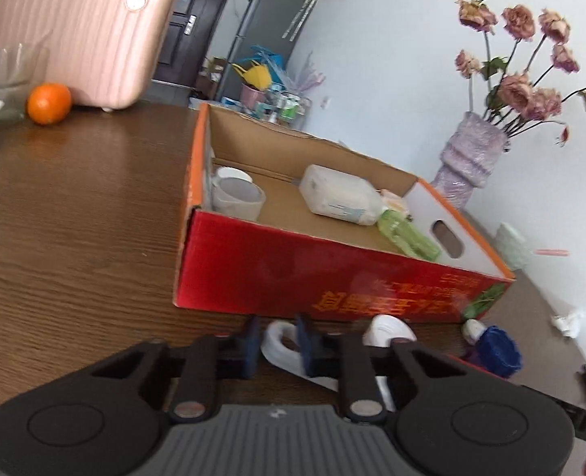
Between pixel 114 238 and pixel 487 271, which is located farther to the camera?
pixel 487 271

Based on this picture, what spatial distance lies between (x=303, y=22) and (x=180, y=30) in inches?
84.59

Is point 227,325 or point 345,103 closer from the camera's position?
point 227,325

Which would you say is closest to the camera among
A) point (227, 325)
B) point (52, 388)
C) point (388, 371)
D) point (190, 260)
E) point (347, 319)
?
point (52, 388)

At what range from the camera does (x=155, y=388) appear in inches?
2.78

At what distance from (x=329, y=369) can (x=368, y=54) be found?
1.726 meters

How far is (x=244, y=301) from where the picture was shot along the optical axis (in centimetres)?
17.1

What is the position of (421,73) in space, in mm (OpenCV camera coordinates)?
(543, -686, 1049)

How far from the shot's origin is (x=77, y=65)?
0.285 meters

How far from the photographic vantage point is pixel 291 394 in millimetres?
149

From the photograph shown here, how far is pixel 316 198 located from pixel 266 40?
2773 mm

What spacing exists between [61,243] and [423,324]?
0.970 feet

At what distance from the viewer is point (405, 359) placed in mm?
81

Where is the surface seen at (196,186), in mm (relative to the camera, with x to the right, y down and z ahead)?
(-47, -26, 143)

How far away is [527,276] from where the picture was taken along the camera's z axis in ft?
1.840

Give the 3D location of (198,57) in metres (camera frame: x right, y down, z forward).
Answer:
(-1.332, -2.631, 3.662)

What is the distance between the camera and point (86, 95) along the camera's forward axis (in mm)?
319

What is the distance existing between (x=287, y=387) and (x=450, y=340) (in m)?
0.176

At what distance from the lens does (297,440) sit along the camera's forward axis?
1.91 inches

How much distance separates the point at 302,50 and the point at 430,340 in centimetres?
268.8

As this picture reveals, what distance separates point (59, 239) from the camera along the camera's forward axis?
0.159 metres

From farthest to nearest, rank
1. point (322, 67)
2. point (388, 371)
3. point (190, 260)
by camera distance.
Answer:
point (322, 67)
point (190, 260)
point (388, 371)

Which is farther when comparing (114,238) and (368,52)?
(368,52)
